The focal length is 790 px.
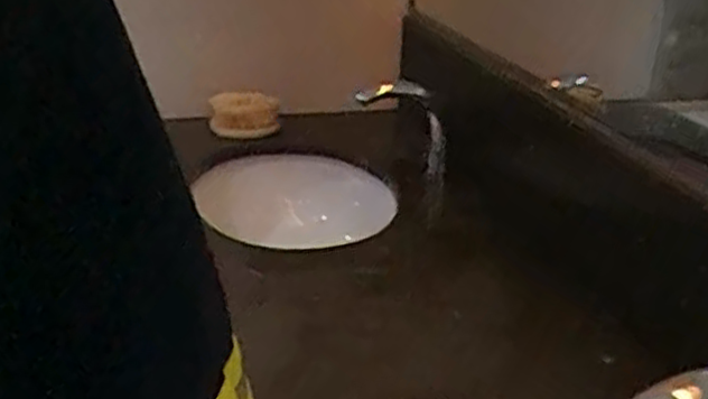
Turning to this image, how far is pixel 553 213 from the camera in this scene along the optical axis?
1111 millimetres

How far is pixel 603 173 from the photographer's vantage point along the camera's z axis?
0.982 metres

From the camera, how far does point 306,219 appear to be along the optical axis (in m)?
1.475

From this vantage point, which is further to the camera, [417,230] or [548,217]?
[417,230]

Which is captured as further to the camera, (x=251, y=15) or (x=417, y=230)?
(x=251, y=15)

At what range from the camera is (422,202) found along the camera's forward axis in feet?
4.417

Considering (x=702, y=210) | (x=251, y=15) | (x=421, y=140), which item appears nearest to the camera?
(x=702, y=210)

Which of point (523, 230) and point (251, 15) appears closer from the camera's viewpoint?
point (523, 230)

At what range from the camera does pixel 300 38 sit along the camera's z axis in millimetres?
1482

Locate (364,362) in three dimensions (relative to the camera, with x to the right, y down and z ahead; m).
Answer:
(0.012, 0.177, 0.857)

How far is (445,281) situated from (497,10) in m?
0.458

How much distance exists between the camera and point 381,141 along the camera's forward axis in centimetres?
139.5

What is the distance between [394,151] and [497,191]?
240 mm

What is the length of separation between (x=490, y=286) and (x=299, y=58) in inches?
22.25

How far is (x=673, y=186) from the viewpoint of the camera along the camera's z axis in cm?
85.5

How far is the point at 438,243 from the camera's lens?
1.341 metres

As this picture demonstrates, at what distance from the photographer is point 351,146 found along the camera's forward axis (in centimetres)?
146.5

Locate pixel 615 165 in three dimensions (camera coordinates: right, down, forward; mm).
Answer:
(314, -41, 948)

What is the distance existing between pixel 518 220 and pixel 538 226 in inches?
1.49

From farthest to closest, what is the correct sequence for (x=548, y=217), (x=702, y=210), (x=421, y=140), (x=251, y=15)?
(x=251, y=15)
(x=421, y=140)
(x=548, y=217)
(x=702, y=210)

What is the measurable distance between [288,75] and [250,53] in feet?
0.332

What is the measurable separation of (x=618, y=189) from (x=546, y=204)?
0.167m

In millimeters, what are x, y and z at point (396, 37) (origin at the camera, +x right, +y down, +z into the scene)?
(74, -286, 1395)
